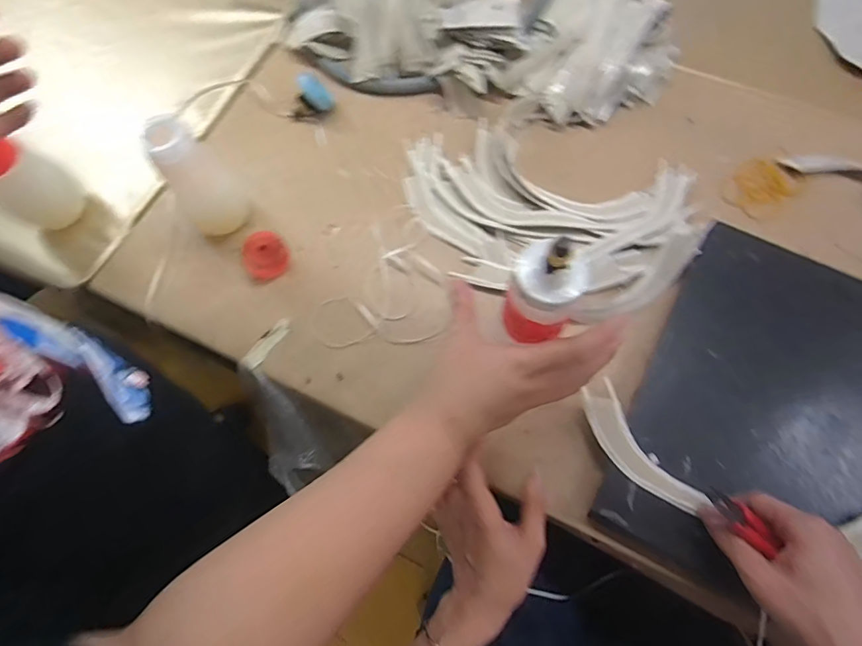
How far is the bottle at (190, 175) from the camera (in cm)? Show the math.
Edge pixels: (159, 115), (233, 232)
Real size ≈ 13.3 cm
Apparent size = √((233 - 159)² + (232 - 115)²) = 138 px
Focal length ≈ 480 px
Depth = focal length · real size / apparent size = 480 · 13.3 / 138 = 46.3 cm
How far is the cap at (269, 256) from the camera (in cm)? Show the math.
Edge pixels: (265, 230), (265, 282)
Real size ≈ 5.3 cm
Apparent size = 282 - 230 = 52 px
Depth = focal length · real size / apparent size = 480 · 5.3 / 52 = 48.9 cm
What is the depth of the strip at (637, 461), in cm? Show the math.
Edge pixels: (586, 386), (694, 516)
Real size ≈ 14.1 cm
Apparent size = √((694 - 586)² + (516 - 386)²) = 169 px
Depth = focal length · real size / apparent size = 480 · 14.1 / 169 = 40.0 cm
